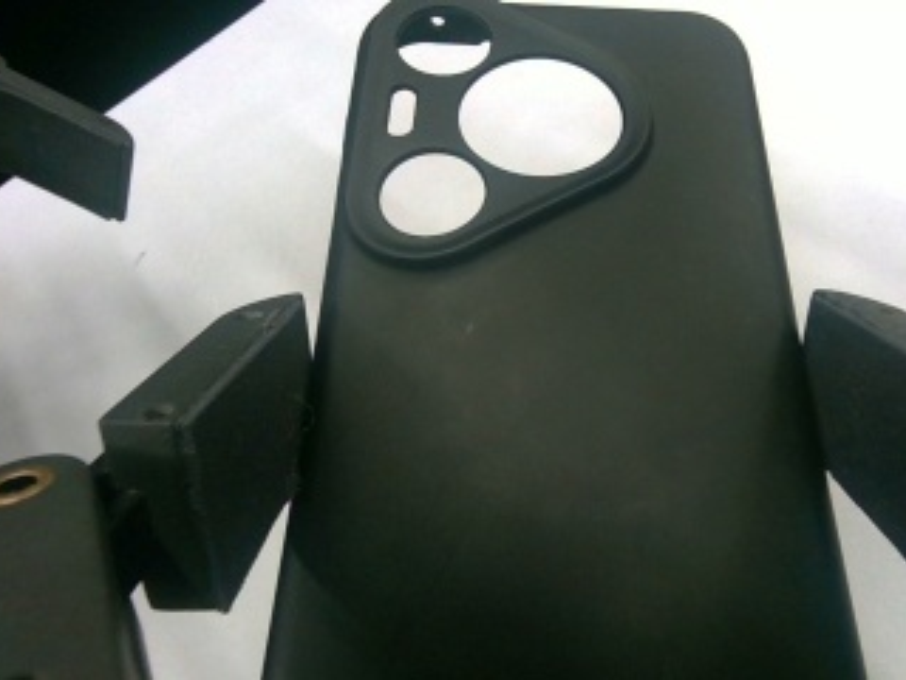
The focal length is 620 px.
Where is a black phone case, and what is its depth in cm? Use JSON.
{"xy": [559, 522], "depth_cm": 8.2}
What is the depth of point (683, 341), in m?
0.091
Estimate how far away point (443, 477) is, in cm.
8.4
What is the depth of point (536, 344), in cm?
9.1
